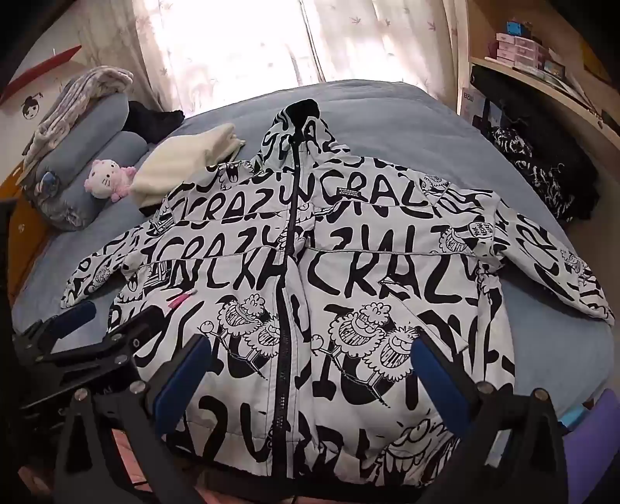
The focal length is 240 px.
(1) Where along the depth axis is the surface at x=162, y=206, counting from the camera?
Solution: About 0.487 m.
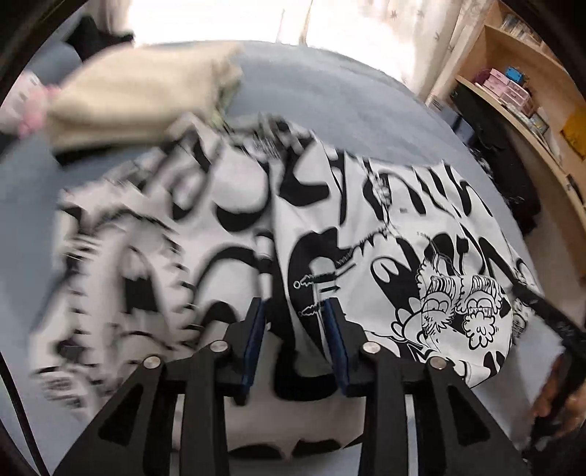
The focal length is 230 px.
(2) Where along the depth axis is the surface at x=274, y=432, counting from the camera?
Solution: About 0.104 m.
